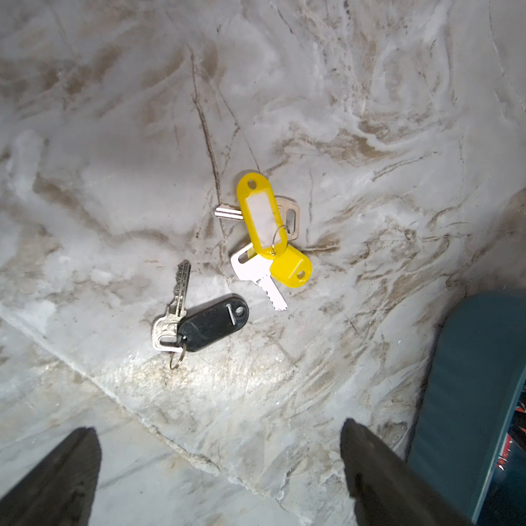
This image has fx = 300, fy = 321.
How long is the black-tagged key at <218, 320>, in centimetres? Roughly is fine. 5 centimetres
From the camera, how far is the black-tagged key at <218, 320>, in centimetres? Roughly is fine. 19 centimetres
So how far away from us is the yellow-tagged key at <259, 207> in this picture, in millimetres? 172 millimetres
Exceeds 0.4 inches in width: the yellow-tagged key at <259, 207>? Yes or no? Yes
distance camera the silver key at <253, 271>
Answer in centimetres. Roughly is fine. 19 centimetres
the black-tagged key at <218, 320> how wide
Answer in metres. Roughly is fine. 0.02 metres
